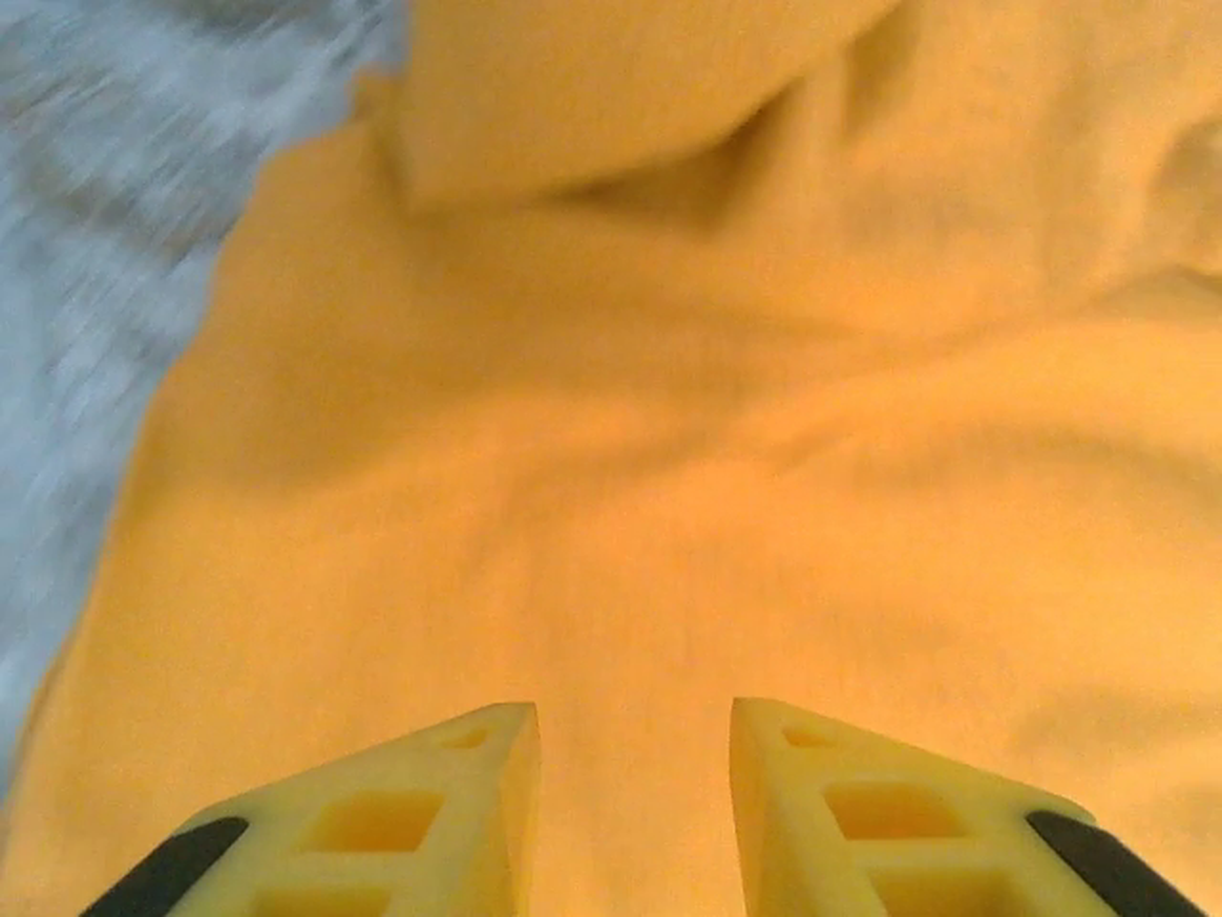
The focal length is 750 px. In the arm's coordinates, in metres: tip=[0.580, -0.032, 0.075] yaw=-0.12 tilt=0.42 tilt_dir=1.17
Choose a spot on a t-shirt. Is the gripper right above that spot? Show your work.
T-shirt: at (694, 354)
Where the gripper would land: (598, 630)
Gap right in the picture ≈ 0.018 m
Gap up in the picture ≈ 0.053 m
Picture right, in the arm's axes = (cos(yaw), sin(yaw)) = (cos(-0.12), sin(-0.12)) = (0.993, -0.120)
Picture up, in the arm's axes = (-sin(yaw), cos(yaw)) = (0.120, 0.993)
Move = gap right * picture right + gap up * picture up = 0.018 * (0.993, -0.120) + 0.053 * (0.120, 0.993) = (0.024, 0.050) m
Goal = tip + move = (0.580, -0.032) + (0.024, 0.050) = (0.604, 0.018) m
Length of the move = sqrt(0.024^2 + 0.050^2) = 0.055 m
Lined up (within 0.02 m)? 0.055 >= 0.02, so no
